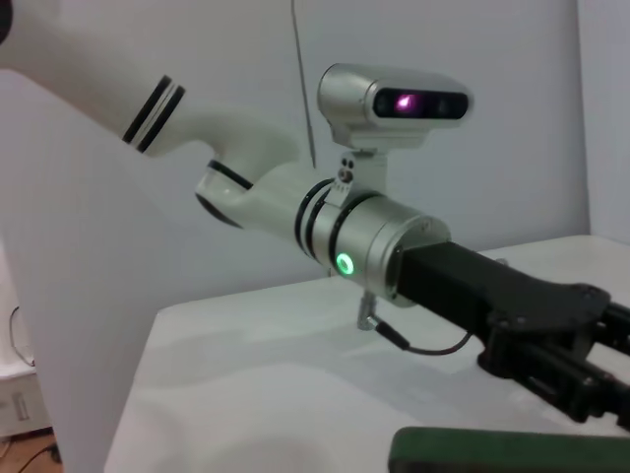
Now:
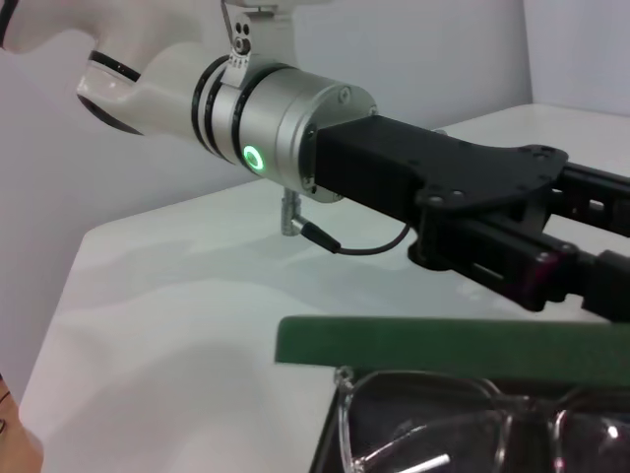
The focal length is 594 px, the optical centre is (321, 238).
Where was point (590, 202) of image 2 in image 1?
[627, 337]
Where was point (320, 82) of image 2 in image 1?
[408, 212]
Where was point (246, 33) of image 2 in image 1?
[350, 167]
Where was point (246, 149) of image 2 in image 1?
[340, 256]
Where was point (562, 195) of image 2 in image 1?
[605, 328]
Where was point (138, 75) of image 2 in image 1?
[251, 185]
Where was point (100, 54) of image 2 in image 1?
[219, 164]
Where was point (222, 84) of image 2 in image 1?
[326, 203]
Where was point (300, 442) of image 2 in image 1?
out of view
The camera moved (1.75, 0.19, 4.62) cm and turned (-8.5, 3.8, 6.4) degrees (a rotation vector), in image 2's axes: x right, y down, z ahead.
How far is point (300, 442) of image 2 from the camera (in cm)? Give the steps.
In image 1: out of view, so can't triangulate
Estimated depth ≈ 27.9 cm
